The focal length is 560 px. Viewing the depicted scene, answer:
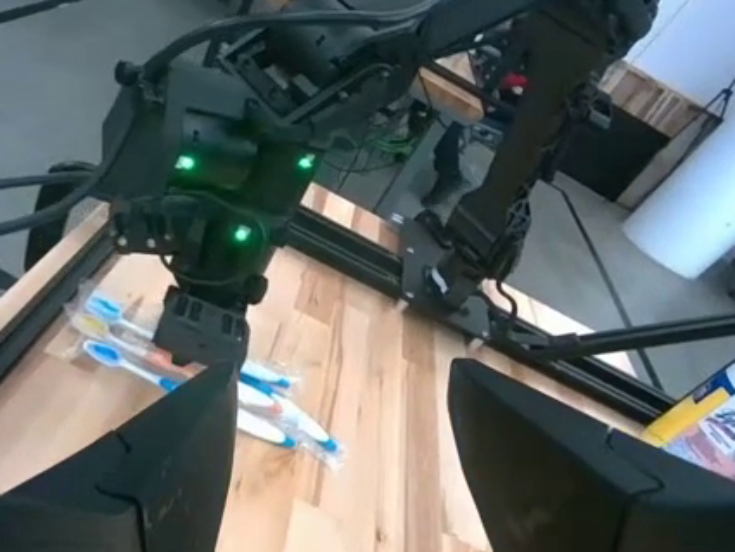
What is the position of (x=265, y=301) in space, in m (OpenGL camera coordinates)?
(-0.107, -0.027, -0.572)

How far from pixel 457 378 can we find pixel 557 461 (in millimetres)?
33

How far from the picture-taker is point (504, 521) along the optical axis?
87 millimetres

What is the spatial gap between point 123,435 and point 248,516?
1.160ft

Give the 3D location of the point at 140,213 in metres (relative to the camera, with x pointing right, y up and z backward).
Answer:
(-0.142, 0.039, -0.337)

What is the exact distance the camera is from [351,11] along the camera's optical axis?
309 millimetres

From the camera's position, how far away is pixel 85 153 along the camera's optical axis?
6.716ft

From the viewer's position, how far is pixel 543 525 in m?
0.077

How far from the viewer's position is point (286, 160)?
335 millimetres

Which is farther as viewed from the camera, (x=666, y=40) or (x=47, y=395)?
(x=666, y=40)

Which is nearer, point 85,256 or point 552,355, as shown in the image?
point 85,256

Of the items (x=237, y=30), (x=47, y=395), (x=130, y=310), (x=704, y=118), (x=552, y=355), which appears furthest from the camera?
(x=704, y=118)

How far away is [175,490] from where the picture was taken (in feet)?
0.210

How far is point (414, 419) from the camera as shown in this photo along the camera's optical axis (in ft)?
1.830

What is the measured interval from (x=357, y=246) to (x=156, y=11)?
3.495 metres

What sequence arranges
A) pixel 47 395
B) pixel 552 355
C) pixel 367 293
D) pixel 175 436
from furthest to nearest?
pixel 552 355, pixel 367 293, pixel 47 395, pixel 175 436

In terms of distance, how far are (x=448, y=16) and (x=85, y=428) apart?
35.9 centimetres

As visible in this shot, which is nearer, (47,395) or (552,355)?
(47,395)

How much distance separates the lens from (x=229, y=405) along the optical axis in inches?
3.59

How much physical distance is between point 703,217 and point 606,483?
521.1 cm

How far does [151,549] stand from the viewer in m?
0.057

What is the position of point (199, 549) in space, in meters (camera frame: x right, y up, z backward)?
(-0.024, -0.039, -0.076)

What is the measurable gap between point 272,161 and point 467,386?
262 millimetres
